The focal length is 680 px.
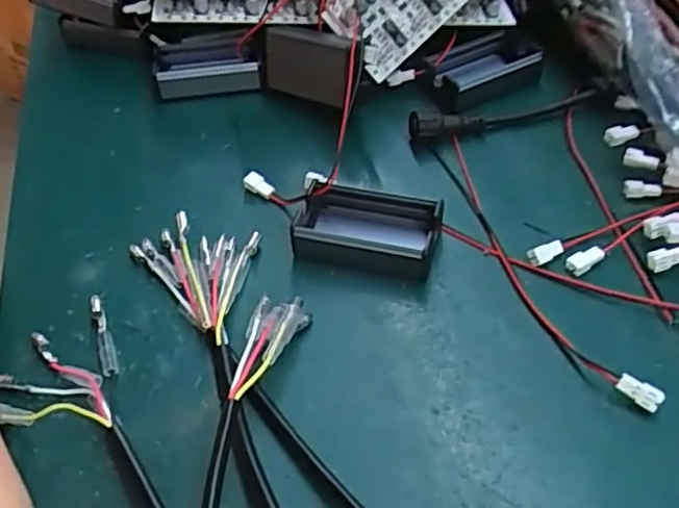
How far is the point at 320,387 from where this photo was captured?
0.22 meters

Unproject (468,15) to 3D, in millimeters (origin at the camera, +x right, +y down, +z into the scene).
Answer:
(64, -119, 337)

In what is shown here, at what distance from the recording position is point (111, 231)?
272mm

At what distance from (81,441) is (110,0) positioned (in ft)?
0.77

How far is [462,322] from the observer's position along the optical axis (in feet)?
0.78

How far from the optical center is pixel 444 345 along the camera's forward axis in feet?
0.75

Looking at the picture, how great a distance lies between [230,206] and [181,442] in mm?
109

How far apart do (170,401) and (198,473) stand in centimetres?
2.8

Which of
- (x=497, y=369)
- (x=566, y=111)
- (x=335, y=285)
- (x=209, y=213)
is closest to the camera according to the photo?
(x=497, y=369)

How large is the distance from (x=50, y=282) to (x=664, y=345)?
21.9 cm

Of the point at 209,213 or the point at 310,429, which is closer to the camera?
the point at 310,429

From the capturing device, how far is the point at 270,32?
321mm

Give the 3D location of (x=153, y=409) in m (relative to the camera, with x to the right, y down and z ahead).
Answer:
(-0.060, 0.050, 0.219)

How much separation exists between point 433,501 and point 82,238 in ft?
0.55

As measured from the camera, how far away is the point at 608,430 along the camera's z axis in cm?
20.6

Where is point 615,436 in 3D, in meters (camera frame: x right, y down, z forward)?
(0.084, 0.055, 0.205)

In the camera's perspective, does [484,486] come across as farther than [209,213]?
No

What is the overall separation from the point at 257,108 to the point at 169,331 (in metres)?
0.14

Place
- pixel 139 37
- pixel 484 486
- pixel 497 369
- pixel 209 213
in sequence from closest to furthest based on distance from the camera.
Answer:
pixel 484 486
pixel 497 369
pixel 209 213
pixel 139 37

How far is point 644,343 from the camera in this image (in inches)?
8.91

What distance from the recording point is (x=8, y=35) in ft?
4.60

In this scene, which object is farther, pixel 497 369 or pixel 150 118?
pixel 150 118

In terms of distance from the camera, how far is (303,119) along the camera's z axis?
0.32 m
